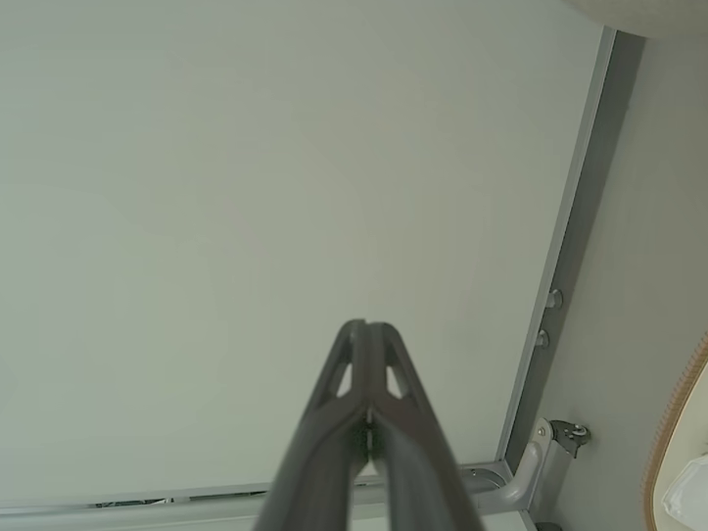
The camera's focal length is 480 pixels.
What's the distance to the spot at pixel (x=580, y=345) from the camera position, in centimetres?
From the viewpoint of this photo, the spot at pixel (x=580, y=345) is 87.3 centimetres away.
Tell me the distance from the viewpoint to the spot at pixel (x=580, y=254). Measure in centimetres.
Along the camera's viewing axis, the spot at pixel (x=580, y=254) is 88.6 centimetres out.
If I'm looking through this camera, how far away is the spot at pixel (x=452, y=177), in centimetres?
Seen from the camera, the spot at pixel (x=452, y=177) lies at a depth of 73.8 centimetres.
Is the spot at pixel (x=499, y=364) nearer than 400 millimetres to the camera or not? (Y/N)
N
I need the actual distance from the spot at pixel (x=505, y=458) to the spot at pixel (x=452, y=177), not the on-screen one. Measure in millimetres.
The spot at pixel (x=505, y=458) and the spot at pixel (x=452, y=177) are 662 millimetres apart.
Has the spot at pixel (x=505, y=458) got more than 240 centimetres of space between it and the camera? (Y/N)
N
